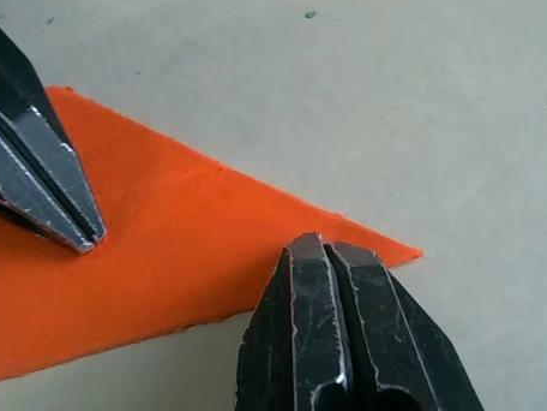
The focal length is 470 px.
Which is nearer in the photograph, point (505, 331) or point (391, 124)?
point (505, 331)

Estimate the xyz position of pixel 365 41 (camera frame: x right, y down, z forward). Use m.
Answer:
(0.030, -0.053, 0.149)

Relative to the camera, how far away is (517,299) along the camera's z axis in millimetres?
102

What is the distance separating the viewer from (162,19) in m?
0.154

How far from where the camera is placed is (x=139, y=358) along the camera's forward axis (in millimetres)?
95

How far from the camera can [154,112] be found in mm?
130

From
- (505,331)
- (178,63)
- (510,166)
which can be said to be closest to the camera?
(505,331)

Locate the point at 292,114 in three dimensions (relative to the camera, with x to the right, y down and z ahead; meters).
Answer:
(0.005, -0.025, 0.131)

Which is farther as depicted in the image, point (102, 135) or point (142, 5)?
point (142, 5)

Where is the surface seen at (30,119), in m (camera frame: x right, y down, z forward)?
(-0.050, -0.018, 0.099)

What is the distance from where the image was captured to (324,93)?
136 millimetres

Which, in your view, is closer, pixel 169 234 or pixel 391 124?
pixel 169 234

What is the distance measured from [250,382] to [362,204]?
6.2cm

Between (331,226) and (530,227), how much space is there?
1.94 inches

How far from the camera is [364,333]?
6.4 centimetres

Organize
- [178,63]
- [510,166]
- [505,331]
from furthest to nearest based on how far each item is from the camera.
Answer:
[178,63] → [510,166] → [505,331]

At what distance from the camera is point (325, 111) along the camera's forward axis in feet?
0.434

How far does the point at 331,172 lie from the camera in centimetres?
12.0

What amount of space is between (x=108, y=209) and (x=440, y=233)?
0.258 ft

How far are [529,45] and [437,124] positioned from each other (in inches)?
2.04

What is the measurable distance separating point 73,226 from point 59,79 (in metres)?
0.058

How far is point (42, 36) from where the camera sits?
148mm
